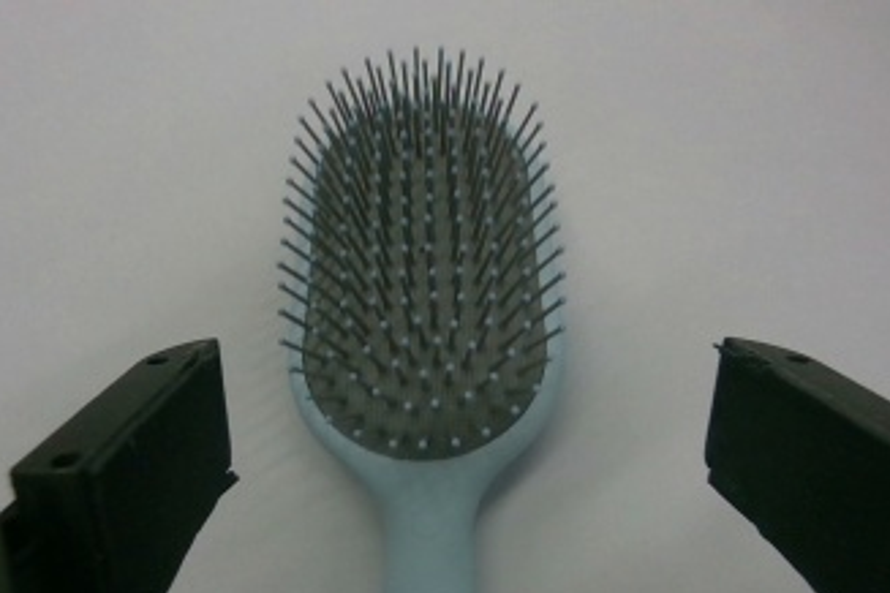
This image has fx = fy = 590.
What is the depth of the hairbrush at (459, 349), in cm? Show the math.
Physical size: about 6.4 cm
Endpoints: (289, 356), (561, 346)
Size in the image = sqrt((561 - 289)^2 + (356 - 346)^2) = 272 px
Depth = focal length * physical size / size in the image = 590 * 6.4 / 272 = 13.9 cm
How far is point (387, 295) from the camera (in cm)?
14.0
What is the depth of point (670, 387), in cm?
15.4
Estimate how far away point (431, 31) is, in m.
0.211
